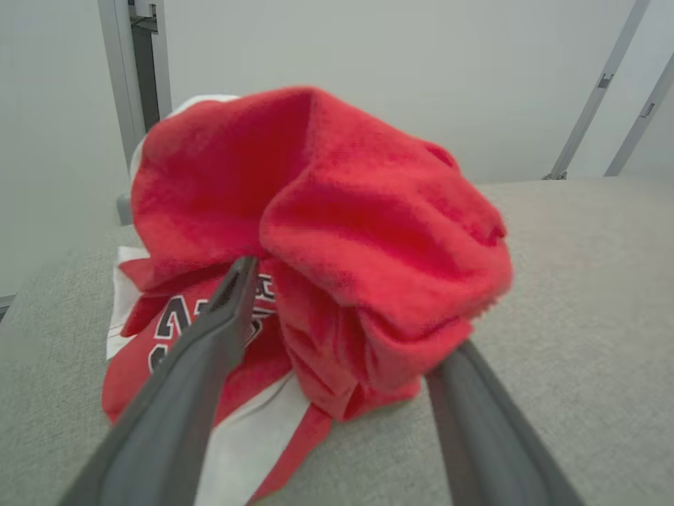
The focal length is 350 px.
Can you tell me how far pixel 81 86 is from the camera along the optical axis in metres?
0.419

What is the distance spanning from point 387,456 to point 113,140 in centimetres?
53.2

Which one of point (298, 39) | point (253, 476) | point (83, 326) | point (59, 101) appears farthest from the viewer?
point (298, 39)

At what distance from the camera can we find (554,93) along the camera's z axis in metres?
0.818

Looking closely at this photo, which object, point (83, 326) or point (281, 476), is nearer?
point (281, 476)

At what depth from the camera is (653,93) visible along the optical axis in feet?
2.632

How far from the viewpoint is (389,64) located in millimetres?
595

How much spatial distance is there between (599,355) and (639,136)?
3.172 feet

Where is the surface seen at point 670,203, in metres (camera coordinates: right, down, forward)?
(0.436, -0.065, 0.444)

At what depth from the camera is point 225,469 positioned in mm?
121

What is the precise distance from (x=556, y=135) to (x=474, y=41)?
0.428m

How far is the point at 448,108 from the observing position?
2.328 feet

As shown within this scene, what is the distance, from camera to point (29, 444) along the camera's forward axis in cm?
14.6

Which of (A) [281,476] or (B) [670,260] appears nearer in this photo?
(A) [281,476]

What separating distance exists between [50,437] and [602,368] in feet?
0.922

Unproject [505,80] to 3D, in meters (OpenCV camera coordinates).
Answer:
(0.359, -0.368, 0.732)

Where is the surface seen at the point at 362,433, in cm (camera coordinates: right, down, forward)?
(1.1, 8.0, 15.1)

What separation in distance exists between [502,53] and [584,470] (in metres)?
0.768

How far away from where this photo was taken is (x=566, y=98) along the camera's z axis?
0.849 meters

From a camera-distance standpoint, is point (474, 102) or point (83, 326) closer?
point (83, 326)

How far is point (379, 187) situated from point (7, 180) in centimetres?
58.5

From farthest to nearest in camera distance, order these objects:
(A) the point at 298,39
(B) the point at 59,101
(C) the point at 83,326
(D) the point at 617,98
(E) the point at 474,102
(D) the point at 617,98 > (E) the point at 474,102 > (A) the point at 298,39 > (B) the point at 59,101 > (C) the point at 83,326

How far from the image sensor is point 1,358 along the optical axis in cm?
19.3
